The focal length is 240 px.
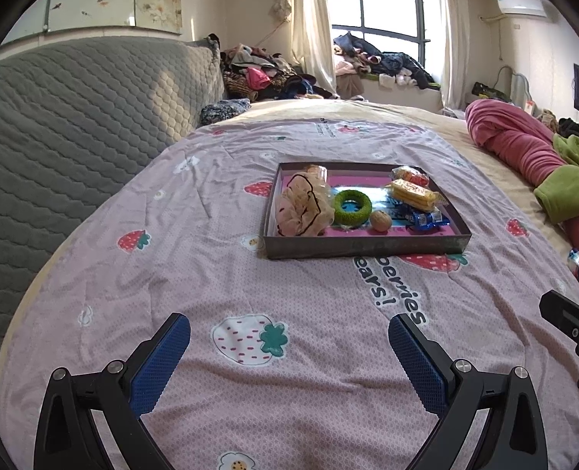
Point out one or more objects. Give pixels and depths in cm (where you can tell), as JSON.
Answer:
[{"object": "grey quilted headboard", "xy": [71, 117]}, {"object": "yellow snack pack", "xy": [412, 193], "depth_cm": 32.5}, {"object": "green ring", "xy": [352, 208]}, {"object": "shallow dark tray", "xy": [366, 244], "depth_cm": 29.3}, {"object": "walnut", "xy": [380, 222], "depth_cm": 31.8}, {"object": "beige scrunchie", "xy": [301, 210], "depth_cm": 32.3}]

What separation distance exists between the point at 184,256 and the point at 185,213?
11.6cm

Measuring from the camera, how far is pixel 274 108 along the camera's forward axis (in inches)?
47.96

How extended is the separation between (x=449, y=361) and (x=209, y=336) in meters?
0.21

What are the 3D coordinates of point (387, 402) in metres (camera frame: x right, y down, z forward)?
(0.083, 0.140, 0.150)

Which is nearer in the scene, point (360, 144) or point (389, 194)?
point (389, 194)

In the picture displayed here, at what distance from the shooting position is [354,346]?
20.1 cm

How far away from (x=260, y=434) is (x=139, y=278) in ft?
0.81

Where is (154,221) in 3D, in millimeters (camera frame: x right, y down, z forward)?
(-242, -26, 378)

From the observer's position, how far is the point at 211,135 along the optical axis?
74.8 centimetres

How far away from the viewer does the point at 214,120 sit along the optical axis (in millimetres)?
1095

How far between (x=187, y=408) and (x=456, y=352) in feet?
0.85

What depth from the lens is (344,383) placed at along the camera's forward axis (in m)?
0.17

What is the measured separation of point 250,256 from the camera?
1.021 feet

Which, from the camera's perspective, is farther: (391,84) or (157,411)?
(391,84)

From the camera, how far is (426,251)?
292 millimetres

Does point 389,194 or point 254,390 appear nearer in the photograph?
point 254,390

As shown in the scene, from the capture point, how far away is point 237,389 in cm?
17.2
